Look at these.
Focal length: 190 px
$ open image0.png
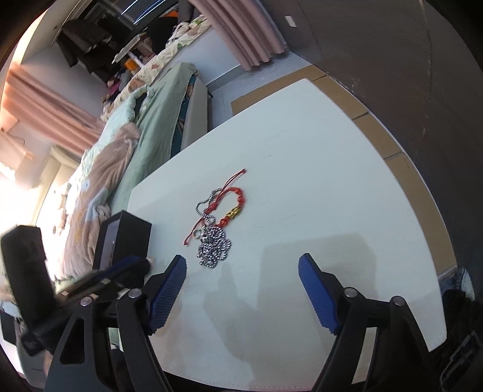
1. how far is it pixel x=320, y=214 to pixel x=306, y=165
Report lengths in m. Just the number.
0.055
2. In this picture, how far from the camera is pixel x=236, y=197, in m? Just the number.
0.212
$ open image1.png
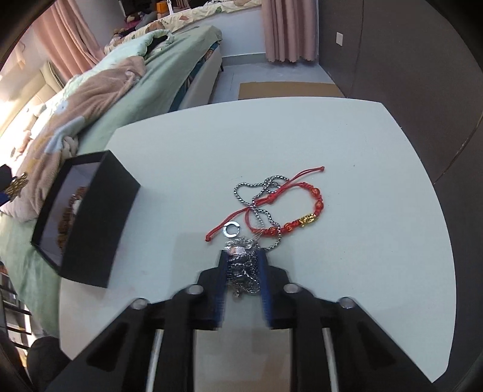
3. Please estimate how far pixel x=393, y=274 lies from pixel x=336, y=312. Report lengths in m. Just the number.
0.087
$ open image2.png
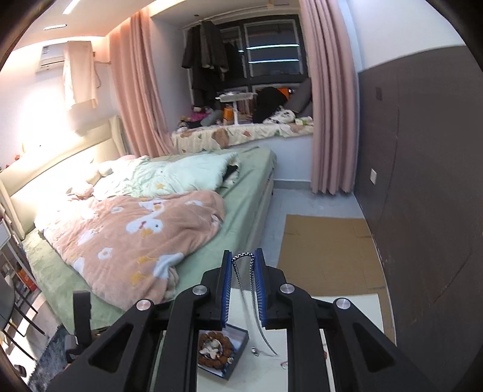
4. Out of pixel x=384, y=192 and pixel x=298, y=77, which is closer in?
pixel x=384, y=192
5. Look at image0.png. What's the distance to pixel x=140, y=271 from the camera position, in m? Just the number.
0.152
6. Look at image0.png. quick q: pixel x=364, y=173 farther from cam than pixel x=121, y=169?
nope
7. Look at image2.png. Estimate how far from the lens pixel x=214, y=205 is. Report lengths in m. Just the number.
0.765
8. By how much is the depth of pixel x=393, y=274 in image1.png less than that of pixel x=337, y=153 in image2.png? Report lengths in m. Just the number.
1.299
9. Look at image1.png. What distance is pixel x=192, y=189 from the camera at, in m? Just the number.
0.167
